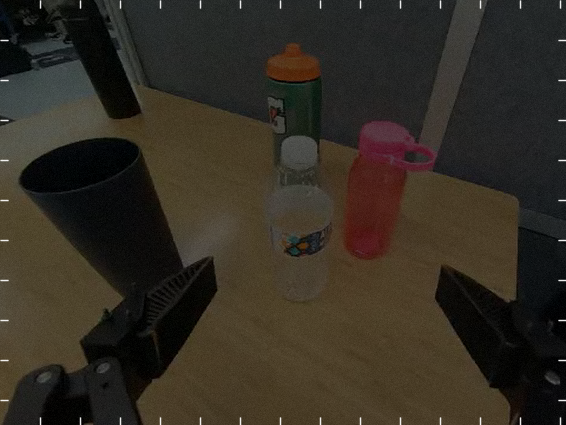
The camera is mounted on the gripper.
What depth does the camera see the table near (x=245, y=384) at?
Approx. 28.0 centimetres.
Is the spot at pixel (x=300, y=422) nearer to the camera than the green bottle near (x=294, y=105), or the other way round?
The spot at pixel (x=300, y=422).
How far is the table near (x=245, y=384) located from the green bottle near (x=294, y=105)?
Approx. 31.9 centimetres.
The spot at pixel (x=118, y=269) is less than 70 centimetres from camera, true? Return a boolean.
True
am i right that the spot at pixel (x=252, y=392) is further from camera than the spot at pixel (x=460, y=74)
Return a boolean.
False
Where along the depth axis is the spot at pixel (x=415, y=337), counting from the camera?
Approx. 29.1 centimetres.
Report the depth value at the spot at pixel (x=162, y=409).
Approx. 27.4 centimetres.
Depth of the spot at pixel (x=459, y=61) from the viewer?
Approx. 40.6 centimetres.
